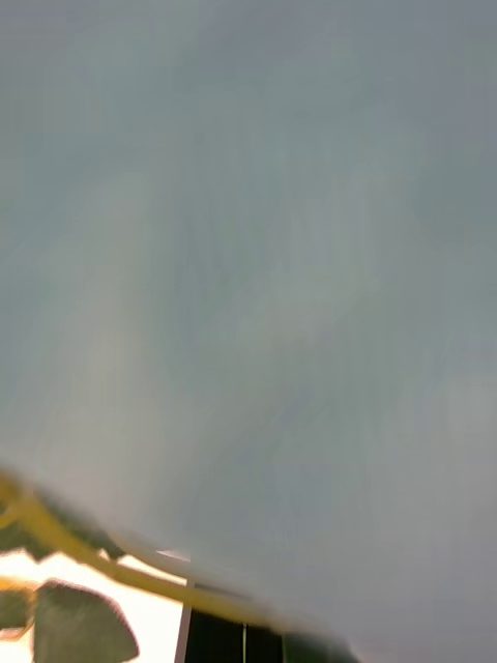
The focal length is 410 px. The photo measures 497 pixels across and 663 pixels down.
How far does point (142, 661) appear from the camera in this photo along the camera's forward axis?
0.191m
